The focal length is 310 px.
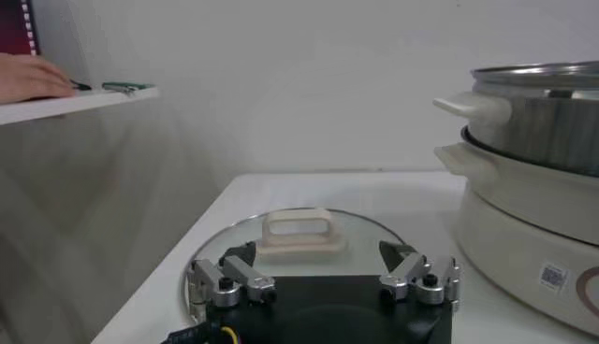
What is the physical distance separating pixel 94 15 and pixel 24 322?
99.8cm

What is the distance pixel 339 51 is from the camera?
24.20 inches

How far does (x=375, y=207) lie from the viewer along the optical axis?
20.90 inches

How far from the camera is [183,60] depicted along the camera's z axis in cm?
65.3

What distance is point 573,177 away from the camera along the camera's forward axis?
0.23m

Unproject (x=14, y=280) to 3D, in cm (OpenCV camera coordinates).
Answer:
(-87.9, 32.4, 93.2)

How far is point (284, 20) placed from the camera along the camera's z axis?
60.5 centimetres

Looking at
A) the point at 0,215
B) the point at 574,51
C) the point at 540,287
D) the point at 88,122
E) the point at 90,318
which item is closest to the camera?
the point at 540,287

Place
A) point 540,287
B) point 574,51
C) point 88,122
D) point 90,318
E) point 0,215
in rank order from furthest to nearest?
point 90,318 > point 0,215 > point 88,122 > point 574,51 > point 540,287

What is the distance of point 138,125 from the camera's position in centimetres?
71.6

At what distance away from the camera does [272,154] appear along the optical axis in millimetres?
706

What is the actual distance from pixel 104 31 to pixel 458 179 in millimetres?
805

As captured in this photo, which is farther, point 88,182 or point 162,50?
point 88,182

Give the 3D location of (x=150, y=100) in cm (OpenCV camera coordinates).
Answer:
(-34.4, -16.8, 69.1)

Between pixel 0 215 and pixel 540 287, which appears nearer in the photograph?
pixel 540 287

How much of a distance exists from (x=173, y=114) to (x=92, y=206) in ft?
1.19

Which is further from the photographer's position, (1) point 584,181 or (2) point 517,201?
(2) point 517,201

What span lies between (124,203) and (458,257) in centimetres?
77.8

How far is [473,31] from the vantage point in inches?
22.66

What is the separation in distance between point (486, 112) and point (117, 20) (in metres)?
0.71

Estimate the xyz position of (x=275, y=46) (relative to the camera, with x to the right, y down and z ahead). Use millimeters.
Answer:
(-54, -261, 623)

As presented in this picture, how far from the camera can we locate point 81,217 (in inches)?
32.45

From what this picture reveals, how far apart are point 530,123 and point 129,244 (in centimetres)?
91.6
